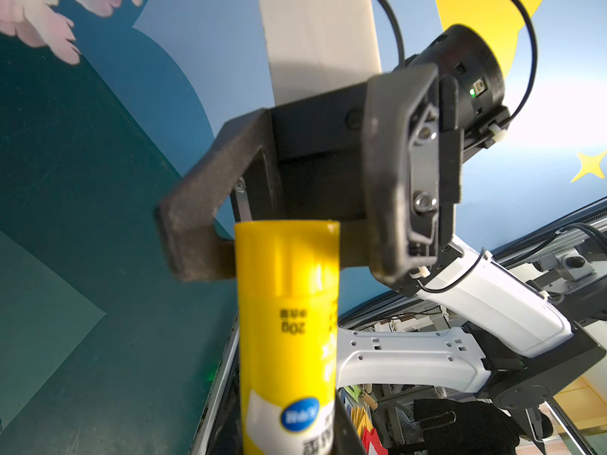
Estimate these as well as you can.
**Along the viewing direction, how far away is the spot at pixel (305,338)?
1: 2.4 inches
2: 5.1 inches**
1

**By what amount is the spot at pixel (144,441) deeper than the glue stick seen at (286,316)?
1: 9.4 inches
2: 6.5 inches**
2

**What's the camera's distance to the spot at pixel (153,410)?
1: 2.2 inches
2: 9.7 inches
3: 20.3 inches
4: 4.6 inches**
2

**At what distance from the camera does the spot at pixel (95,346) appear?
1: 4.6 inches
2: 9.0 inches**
2

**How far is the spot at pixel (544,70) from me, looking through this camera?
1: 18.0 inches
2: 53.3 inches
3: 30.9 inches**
1

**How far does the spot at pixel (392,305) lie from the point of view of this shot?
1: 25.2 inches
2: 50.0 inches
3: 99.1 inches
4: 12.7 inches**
1

